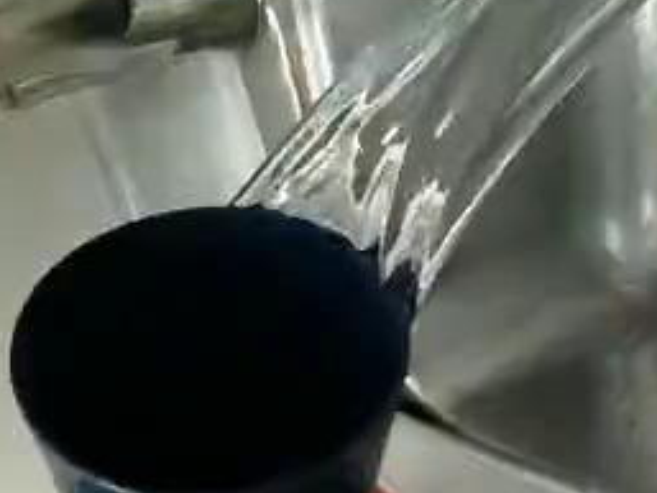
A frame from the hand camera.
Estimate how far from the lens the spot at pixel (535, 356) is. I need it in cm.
40.4 cm
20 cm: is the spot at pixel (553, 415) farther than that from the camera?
Yes
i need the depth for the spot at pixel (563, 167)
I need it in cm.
45.8 cm
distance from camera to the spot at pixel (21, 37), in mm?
150 mm
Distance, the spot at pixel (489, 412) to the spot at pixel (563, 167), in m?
0.181 m
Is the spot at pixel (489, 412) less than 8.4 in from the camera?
No
